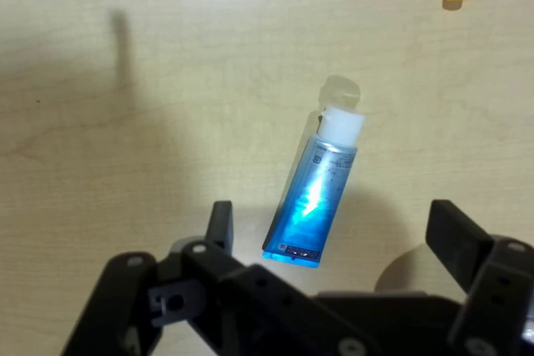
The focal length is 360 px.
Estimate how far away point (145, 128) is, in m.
0.30
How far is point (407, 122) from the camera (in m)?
0.31
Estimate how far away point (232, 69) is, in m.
0.29
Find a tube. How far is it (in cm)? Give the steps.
Location: (298, 234)
Endpoints: (292, 179), (341, 196)
Span in the image = sqrt((341 - 292)^2 + (196 - 179)^2) = 52 px
Real span: about 4.3 cm
Distance = focal length * real span / span in the image = 360 * 4.3 / 52 = 29.8 cm
